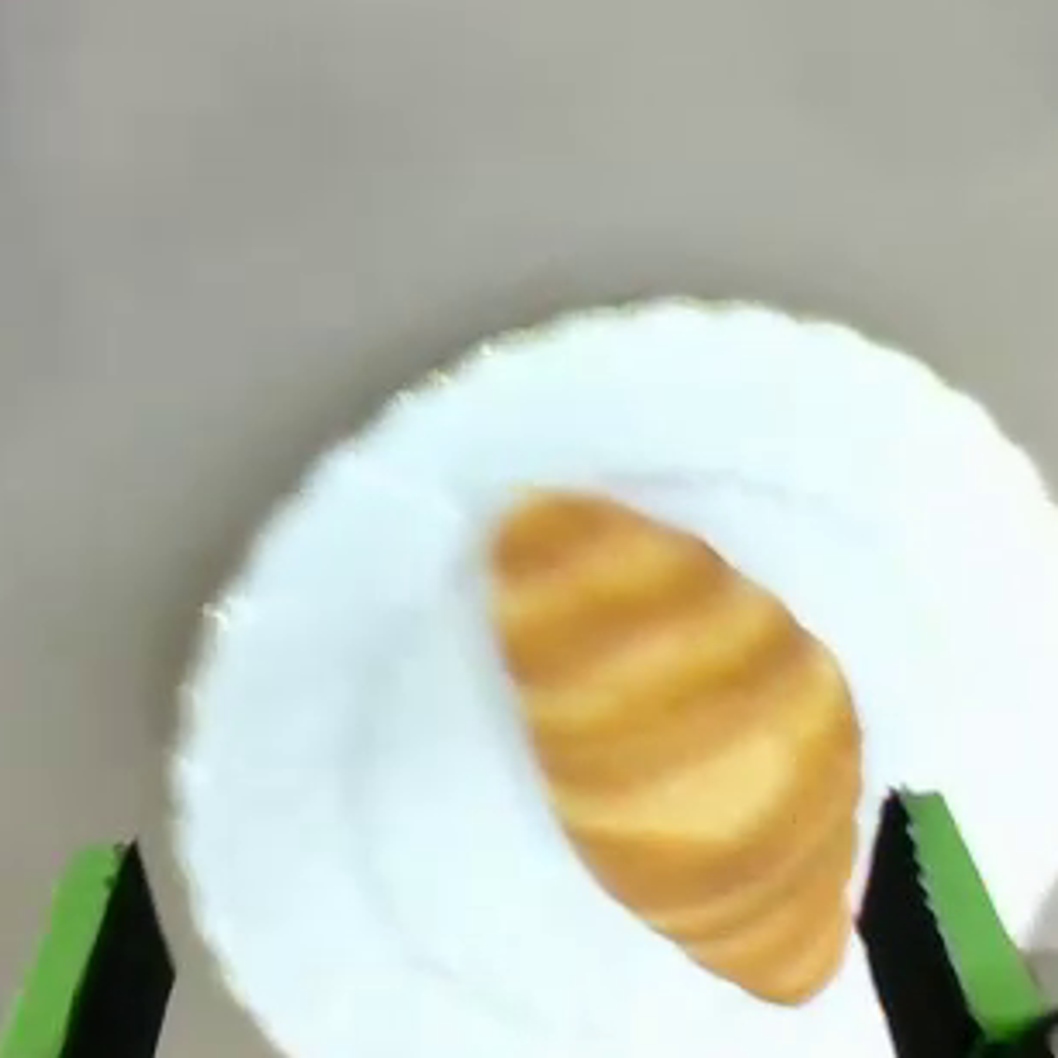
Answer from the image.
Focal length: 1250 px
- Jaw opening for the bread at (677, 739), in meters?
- Around 0.068 meters.
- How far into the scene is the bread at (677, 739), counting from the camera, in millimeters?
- Around 241 millimeters.
